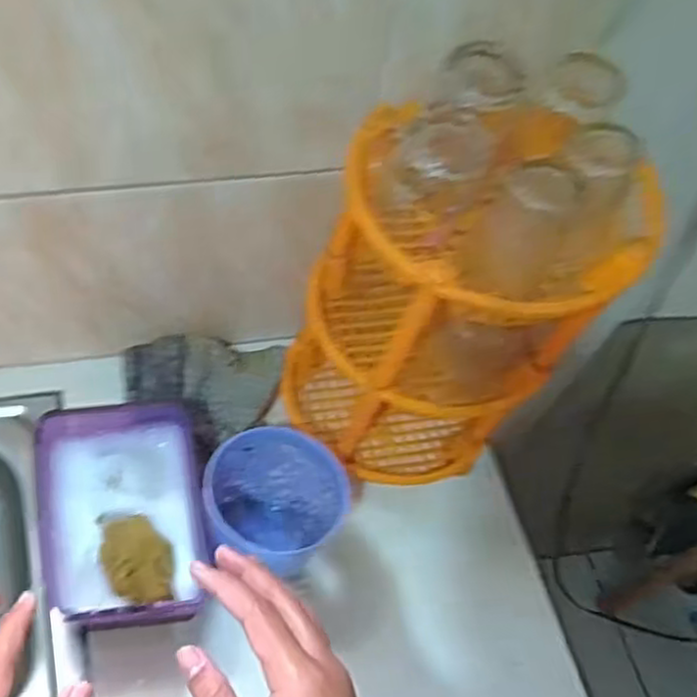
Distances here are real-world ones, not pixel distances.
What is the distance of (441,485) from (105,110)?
0.472 m

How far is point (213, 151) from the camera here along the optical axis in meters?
0.658

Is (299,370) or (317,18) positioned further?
(299,370)

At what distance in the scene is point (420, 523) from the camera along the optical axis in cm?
77.6

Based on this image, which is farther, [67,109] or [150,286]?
[150,286]

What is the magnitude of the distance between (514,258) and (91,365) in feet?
1.491

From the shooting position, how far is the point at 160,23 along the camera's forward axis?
0.566 m

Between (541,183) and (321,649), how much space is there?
1.116ft

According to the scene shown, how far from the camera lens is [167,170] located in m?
0.653

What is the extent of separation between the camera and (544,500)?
123.4 centimetres

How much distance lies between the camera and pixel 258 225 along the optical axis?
819 mm

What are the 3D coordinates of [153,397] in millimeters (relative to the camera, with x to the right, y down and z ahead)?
(-220, 56, 803)

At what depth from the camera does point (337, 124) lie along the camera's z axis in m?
0.687

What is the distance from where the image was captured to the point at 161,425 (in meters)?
0.720

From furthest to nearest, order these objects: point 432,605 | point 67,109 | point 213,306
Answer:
point 213,306
point 432,605
point 67,109

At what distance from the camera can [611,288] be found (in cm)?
61.2

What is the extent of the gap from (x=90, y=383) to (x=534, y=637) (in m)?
0.535

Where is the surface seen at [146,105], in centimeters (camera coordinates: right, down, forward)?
(-16.5, -18.7, 60.5)

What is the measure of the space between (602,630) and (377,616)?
3.482 ft

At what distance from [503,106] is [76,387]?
1.602 feet

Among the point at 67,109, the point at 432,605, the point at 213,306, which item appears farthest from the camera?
the point at 213,306

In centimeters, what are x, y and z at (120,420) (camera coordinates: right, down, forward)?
(-25.4, 8.0, 78.7)

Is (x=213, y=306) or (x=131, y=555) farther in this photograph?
(x=213, y=306)
